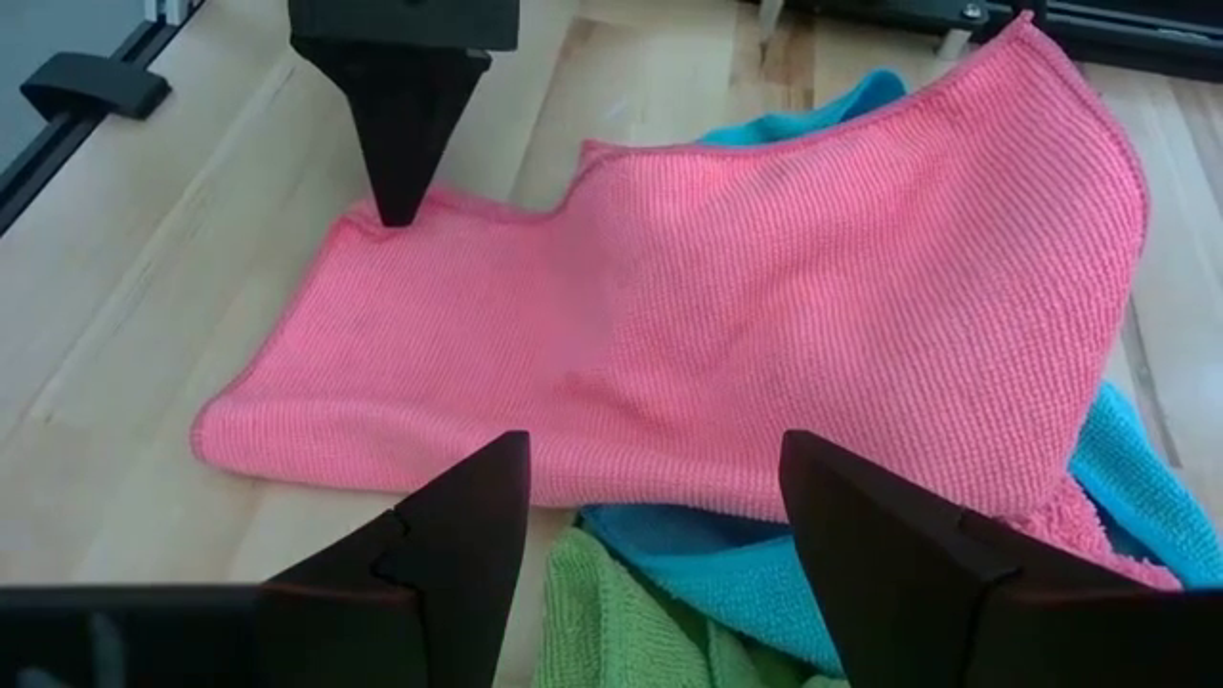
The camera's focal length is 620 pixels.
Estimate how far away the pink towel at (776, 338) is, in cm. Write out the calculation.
True span ~ 26.7 cm
Edges: (277, 479), (1144, 235)
Span in pixels = sqrt((1144 - 277)**2 + (479 - 235)**2) = 901 px
Depth = focal length * true span / span in pixels = 620 * 26.7 / 901 = 18.4 cm
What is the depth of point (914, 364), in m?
0.16
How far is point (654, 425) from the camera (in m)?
0.20
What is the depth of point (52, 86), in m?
0.29
